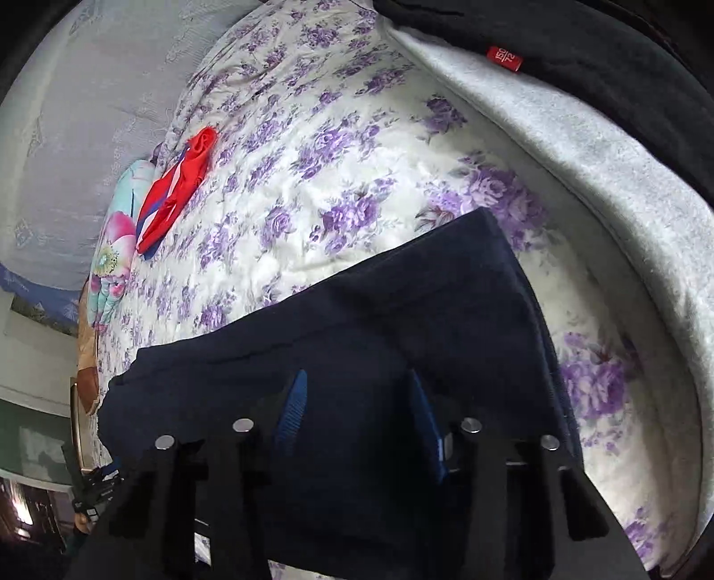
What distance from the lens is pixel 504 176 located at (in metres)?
0.117

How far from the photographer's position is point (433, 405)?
3.32 inches

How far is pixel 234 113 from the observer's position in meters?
0.412

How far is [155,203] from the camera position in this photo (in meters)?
0.416

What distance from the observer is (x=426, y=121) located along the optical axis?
15.4cm

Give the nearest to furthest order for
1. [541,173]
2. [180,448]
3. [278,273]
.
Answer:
[180,448]
[541,173]
[278,273]

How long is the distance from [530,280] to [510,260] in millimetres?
12

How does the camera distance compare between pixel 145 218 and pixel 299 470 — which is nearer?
pixel 299 470

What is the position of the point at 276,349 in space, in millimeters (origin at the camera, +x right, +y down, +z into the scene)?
(-48, 27, 152)

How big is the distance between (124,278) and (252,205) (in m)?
0.530

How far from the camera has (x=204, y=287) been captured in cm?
25.3

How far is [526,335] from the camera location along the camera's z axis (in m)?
0.093

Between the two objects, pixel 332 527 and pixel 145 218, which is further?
pixel 145 218

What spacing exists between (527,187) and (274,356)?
16.5 centimetres

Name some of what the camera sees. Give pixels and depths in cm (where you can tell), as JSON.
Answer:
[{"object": "red garment", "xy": [179, 187], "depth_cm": 36.3}, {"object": "pants", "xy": [358, 321], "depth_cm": 13.1}, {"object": "grey blanket", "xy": [601, 177]}]

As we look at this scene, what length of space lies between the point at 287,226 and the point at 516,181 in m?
0.160

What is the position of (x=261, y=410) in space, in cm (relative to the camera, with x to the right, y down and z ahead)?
(-3.3, 3.6, 8.4)

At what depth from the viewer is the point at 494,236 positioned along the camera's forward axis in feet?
0.364
